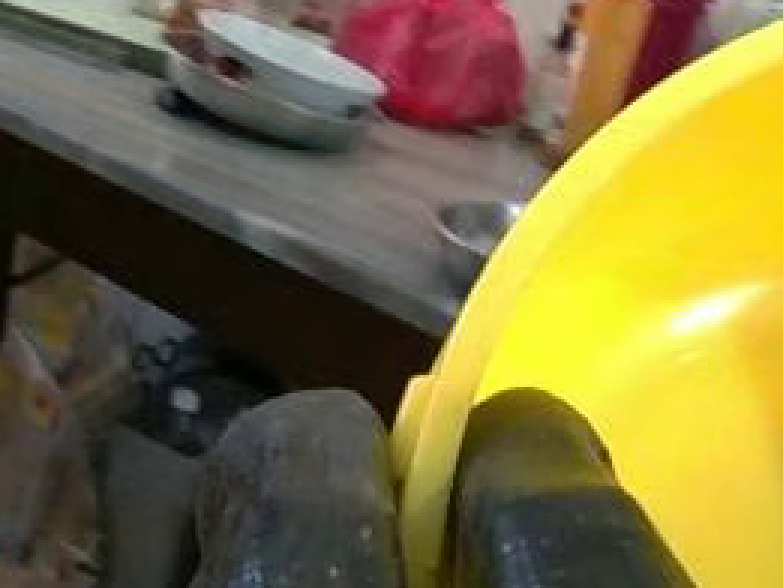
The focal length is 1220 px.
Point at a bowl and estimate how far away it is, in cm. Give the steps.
Position in the image: (280, 61)
Edge pixels: (205, 36), (380, 98)
Size in pixels = √((380 - 205)² + (98 - 36)²) = 186 px
Actual size ≈ 13.4 cm
Distance from the camera = focal length × actual size / size in pixels = 1220 × 13.4 / 186 = 87.9 cm
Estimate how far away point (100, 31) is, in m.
1.011
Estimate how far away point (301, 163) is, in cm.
85.5
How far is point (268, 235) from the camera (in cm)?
68.6
